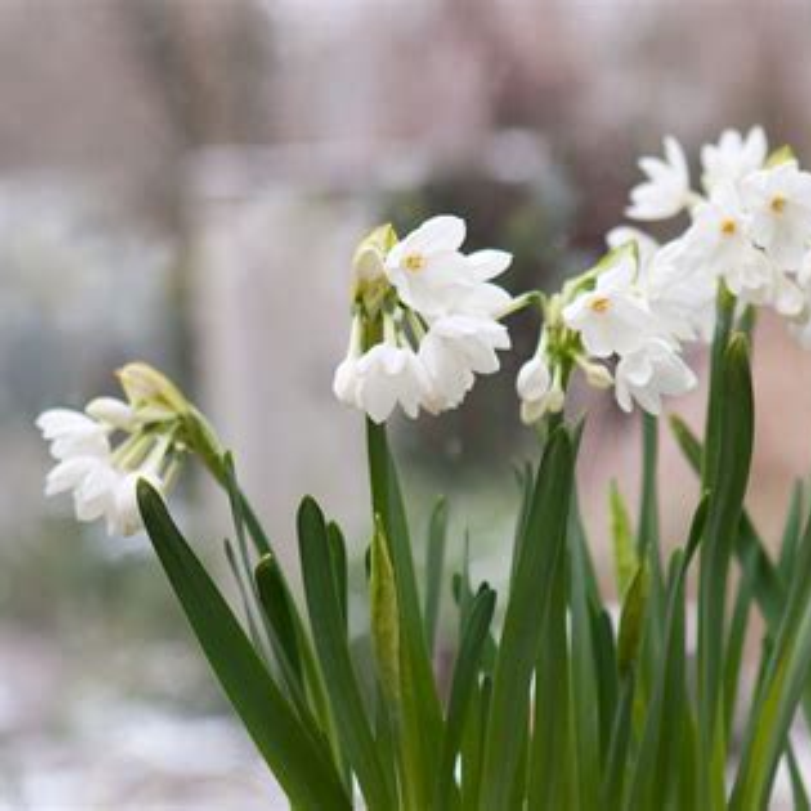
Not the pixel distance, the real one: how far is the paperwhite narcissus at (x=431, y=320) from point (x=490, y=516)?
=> 34.4 centimeters
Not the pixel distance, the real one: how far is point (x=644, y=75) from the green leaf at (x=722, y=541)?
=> 35.2 centimeters
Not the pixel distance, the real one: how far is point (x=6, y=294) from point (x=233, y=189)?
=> 11.0 centimeters
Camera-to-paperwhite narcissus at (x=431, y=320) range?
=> 65.1 centimeters
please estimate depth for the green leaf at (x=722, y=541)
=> 69.2 centimeters
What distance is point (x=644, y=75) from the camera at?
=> 98.9 centimeters
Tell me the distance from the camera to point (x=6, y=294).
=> 98.3 centimeters
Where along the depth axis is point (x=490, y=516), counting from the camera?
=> 98.7 centimeters
